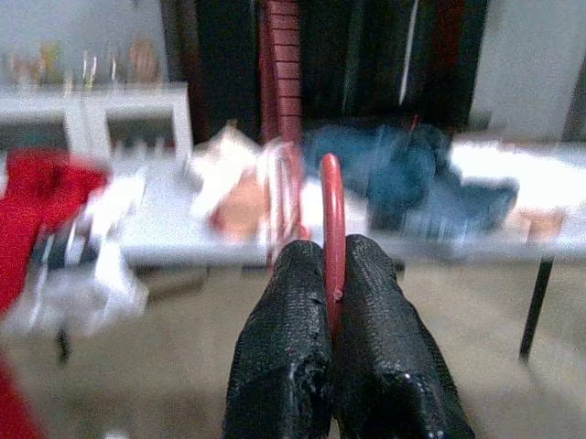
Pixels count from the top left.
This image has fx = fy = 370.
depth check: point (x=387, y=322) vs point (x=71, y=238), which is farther point (x=71, y=238)
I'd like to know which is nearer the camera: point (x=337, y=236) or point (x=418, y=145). point (x=337, y=236)
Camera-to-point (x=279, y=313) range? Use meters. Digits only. 0.064
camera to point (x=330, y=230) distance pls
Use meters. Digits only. 0.085
